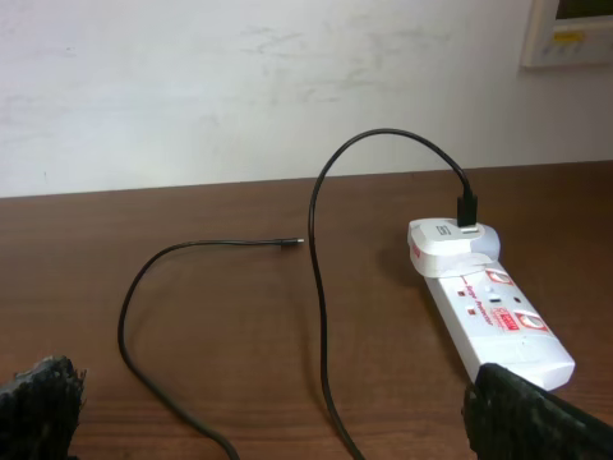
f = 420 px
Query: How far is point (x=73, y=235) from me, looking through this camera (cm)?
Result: about 49.8 cm
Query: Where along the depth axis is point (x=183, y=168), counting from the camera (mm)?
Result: about 603 mm
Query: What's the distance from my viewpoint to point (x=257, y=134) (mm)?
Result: about 586 mm
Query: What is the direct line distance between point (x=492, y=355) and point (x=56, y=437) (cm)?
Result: about 27.4 cm
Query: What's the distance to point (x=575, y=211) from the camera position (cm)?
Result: about 50.8 cm
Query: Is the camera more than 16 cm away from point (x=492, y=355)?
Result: yes
